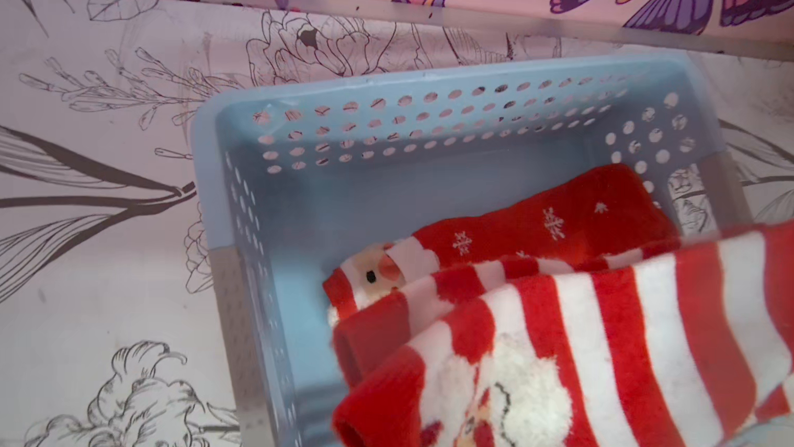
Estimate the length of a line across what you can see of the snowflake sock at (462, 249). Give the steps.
True span ≈ 23.2 cm
Edge pixels: (324, 288), (650, 198)
Span in the image = sqrt((650 - 324)^2 + (288 - 198)^2) = 338 px
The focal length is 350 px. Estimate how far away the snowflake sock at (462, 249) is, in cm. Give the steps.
Depth = focal length * true span / span in the image = 350 * 23.2 / 338 = 24.0 cm
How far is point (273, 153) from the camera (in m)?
0.199
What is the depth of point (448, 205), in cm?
25.4
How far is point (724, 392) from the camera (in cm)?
13.9
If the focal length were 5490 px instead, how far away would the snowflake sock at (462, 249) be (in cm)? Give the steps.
Depth = focal length * true span / span in the image = 5490 * 23.2 / 338 = 376.8 cm
